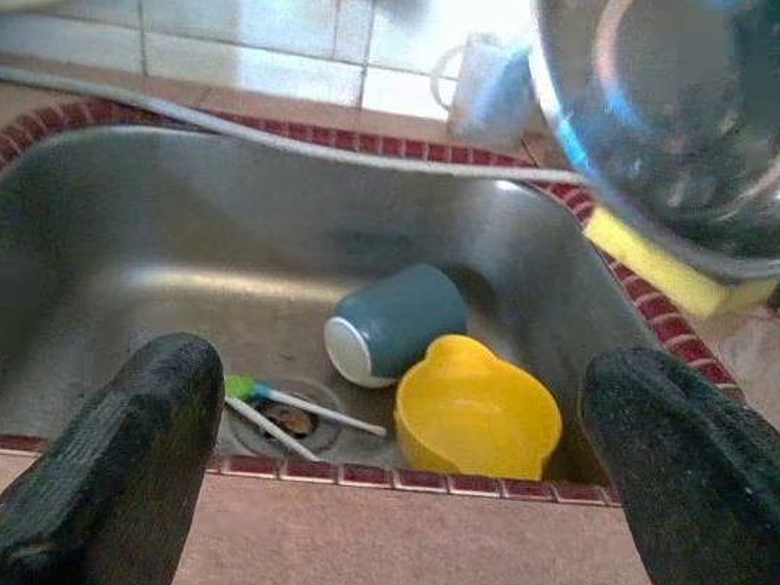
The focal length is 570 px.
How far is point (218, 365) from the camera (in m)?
0.10
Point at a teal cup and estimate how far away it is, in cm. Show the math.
Position in the image: (381, 328)
Opposite edges: (335, 364), (451, 281)
Size in pixels = √((451 − 335)² + (364 − 281)²) = 143 px
Actual size ≈ 11.5 cm
Distance = focal length × actual size / size in pixels = 570 × 11.5 / 143 = 45.8 cm
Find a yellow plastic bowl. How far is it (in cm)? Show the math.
Position in the image: (474, 414)
Opposite edges: (396, 399), (559, 413)
Size in pixels = √((559 − 396)² + (413 − 399)²) = 164 px
Actual size ≈ 10.9 cm
Distance = focal length × actual size / size in pixels = 570 × 10.9 / 164 = 37.9 cm
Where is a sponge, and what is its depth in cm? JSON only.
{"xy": [698, 294], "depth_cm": 32.6}
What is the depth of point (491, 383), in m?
0.42
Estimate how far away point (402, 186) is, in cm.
47.6
